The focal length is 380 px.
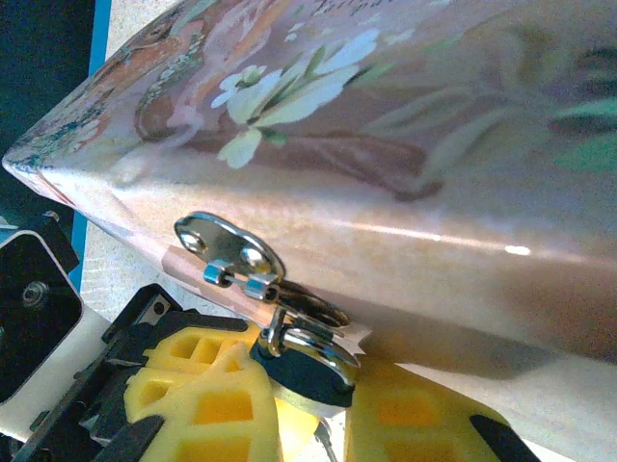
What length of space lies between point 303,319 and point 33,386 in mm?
118

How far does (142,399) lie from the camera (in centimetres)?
12.5

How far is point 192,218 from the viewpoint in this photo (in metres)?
0.063

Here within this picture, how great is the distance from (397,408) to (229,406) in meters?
0.032

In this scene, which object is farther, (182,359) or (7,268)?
(182,359)

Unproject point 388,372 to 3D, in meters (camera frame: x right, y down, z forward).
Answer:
(0.016, 0.029, 0.079)

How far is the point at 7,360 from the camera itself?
0.115 metres

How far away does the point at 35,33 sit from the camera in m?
0.497

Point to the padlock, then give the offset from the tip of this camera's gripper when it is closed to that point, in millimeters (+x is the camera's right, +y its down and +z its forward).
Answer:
[305, 377], offset (-2, -6, -18)

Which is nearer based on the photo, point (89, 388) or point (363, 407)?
point (363, 407)

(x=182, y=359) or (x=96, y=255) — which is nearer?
(x=182, y=359)

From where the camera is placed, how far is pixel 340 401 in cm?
7.3

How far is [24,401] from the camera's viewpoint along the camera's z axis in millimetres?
128

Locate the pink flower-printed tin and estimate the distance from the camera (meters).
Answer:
(405,124), 0.047 meters

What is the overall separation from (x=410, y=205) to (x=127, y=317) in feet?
0.550

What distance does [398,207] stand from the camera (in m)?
0.040

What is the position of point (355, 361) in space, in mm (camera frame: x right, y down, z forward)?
(9, 25, 74)

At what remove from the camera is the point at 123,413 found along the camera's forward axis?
0.125 meters

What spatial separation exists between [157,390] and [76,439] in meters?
0.032

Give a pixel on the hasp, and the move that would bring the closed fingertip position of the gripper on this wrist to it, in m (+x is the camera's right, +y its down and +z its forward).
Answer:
[228, 247], offset (-0.015, -0.032, -0.029)
